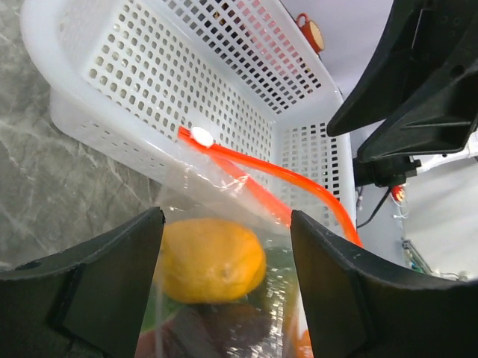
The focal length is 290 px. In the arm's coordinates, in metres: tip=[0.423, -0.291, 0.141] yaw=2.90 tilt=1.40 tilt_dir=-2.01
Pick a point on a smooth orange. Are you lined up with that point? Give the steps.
Smooth orange: at (213, 261)
Going straight down, the gripper lands at: (111, 248)
Error right in the image ≈ 0.024 m
Error up in the image ≈ -0.016 m
Image right, in the arm's axes = (cos(yaw), sin(yaw)) = (cos(2.90), sin(2.90)) = (-0.971, 0.239)
Image up, in the arm's axes = (-sin(yaw), cos(yaw)) = (-0.239, -0.971)
Move = error right * image right + error up * image up = 0.024 * (-0.971, 0.239) + (-0.016) * (-0.239, -0.971) = (-0.019, 0.021) m
New position = tip + move = (0.423, -0.291) + (-0.019, 0.021) = (0.404, -0.270) m
Length of the move = sqrt((-0.019)^2 + 0.021^2) = 0.028 m
Lined up (within 0.02 m)? 0.028 >= 0.02, so no
